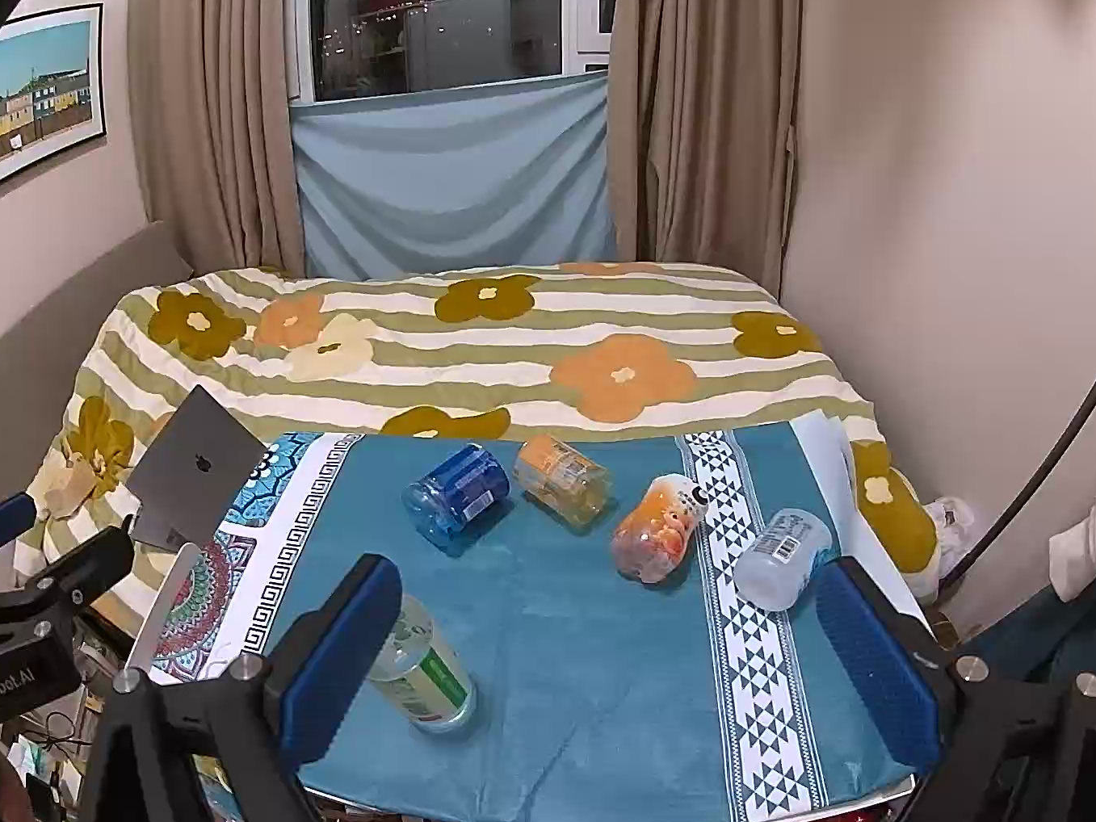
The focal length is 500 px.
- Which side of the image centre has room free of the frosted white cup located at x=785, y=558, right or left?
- left
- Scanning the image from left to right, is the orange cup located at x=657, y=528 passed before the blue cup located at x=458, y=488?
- no
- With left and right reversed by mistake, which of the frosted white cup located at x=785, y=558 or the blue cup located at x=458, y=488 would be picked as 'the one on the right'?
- the blue cup
